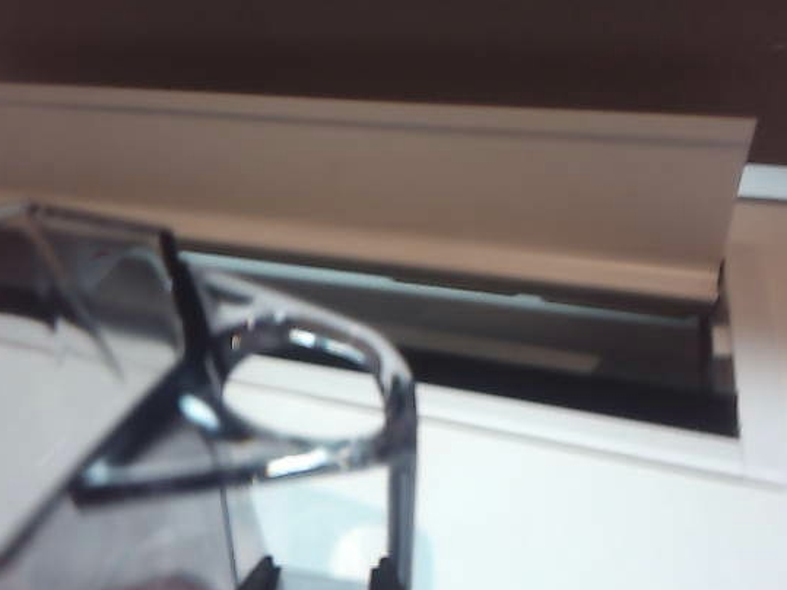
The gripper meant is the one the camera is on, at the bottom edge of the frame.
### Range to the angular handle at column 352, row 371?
228 mm from the camera.

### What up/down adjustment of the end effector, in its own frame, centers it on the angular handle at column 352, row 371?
Go 51 mm down.

